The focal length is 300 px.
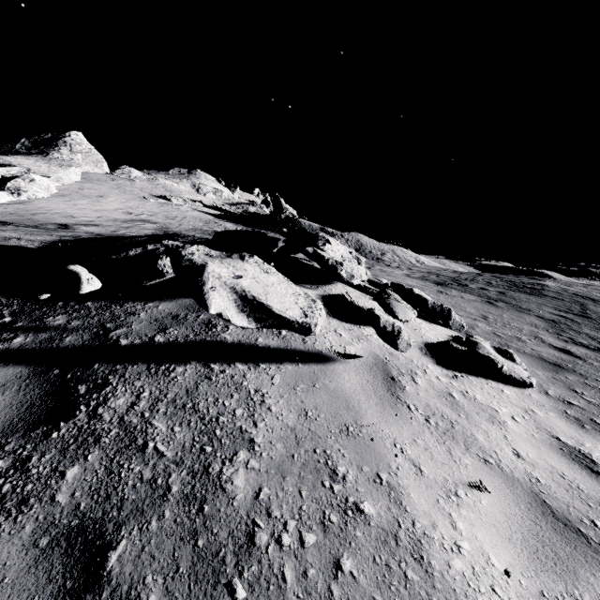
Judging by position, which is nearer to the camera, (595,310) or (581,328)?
(581,328)

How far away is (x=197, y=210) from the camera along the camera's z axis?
38812 mm

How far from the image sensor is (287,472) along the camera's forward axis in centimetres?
210

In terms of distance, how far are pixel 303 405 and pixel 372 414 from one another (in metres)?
0.64

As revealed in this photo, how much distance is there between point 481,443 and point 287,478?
1.91 meters

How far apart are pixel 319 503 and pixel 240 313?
1.36 meters

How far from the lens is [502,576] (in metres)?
1.71

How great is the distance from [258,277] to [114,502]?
171cm

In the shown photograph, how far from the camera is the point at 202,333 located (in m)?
3.65

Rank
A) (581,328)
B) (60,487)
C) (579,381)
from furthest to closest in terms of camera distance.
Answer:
(581,328), (579,381), (60,487)

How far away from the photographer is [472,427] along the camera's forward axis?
2994 mm

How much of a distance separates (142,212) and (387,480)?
3179cm

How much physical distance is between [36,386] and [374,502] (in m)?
2.92

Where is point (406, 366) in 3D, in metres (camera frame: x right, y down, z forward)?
(1.36, 0.84, 3.83)

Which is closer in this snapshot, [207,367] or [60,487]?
[60,487]

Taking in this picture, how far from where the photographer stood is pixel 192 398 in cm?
265

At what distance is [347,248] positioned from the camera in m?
6.91

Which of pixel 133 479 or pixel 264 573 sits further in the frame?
pixel 133 479

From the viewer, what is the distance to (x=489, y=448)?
275cm

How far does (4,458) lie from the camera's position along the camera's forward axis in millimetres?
2018

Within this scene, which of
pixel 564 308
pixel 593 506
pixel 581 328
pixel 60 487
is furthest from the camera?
pixel 564 308

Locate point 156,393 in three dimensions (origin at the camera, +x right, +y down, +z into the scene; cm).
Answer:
(-128, 83, 267)

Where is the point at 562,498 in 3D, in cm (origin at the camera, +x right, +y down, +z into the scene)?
(210, 159, 240)
